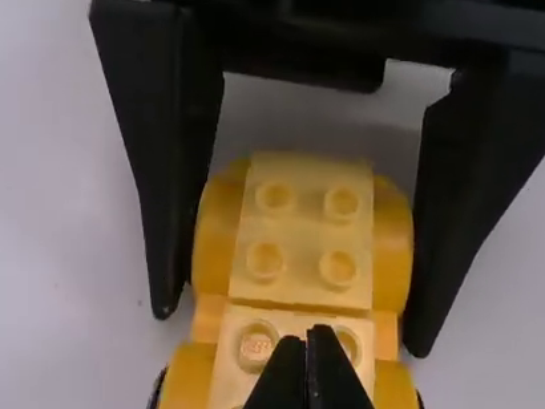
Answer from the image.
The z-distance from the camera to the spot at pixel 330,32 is 0.107 m.
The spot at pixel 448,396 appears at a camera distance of 0.142 m.
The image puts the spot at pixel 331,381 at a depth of 0.073 m.
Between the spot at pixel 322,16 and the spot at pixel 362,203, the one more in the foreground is the spot at pixel 322,16.
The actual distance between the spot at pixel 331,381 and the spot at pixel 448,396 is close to 0.085 m.
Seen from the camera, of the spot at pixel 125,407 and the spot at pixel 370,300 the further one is the spot at pixel 125,407.
